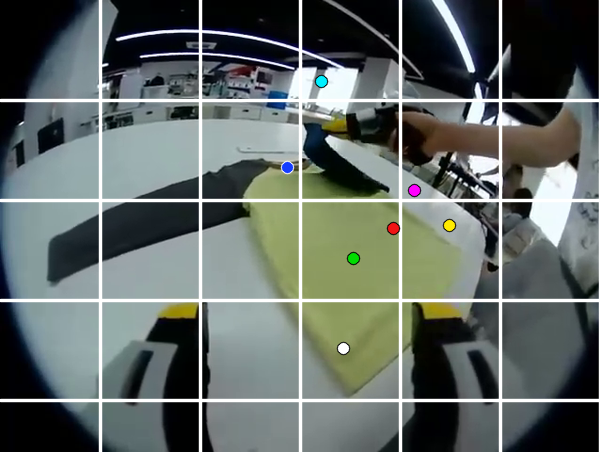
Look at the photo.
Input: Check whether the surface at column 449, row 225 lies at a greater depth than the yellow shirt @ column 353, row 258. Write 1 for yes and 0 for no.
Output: 1
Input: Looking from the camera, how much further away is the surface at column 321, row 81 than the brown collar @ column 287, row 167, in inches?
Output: 191.9 inches
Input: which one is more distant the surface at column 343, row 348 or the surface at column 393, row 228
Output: The surface at column 393, row 228
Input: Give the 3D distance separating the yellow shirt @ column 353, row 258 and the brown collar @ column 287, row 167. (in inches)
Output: 10.8 inches
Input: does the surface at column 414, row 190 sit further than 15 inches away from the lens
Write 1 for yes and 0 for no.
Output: 1
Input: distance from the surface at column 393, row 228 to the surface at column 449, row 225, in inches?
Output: 9.7 inches
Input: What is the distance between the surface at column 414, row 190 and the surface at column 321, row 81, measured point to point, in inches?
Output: 255.1 inches
